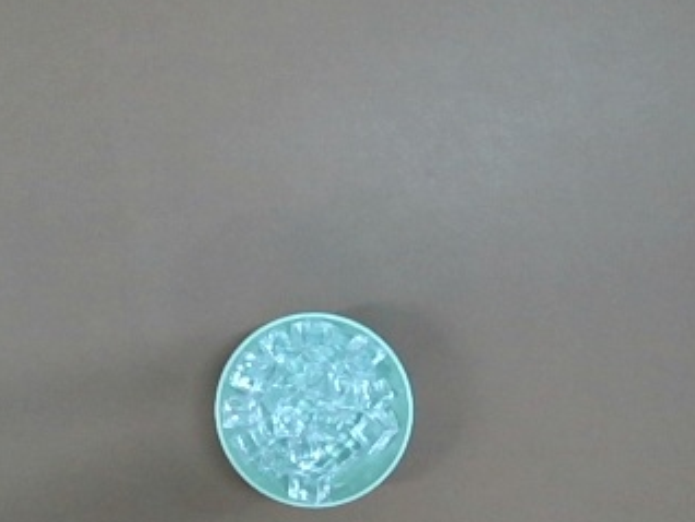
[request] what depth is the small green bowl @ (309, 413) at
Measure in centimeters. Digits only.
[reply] 59.1
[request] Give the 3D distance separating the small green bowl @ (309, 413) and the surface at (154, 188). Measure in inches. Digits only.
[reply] 7.8
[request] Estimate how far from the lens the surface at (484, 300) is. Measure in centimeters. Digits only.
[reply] 61.8
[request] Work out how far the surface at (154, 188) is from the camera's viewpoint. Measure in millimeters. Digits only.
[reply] 616
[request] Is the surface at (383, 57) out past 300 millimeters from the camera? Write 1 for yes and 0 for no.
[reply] 1
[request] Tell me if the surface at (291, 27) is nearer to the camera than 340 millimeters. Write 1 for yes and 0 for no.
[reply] 0
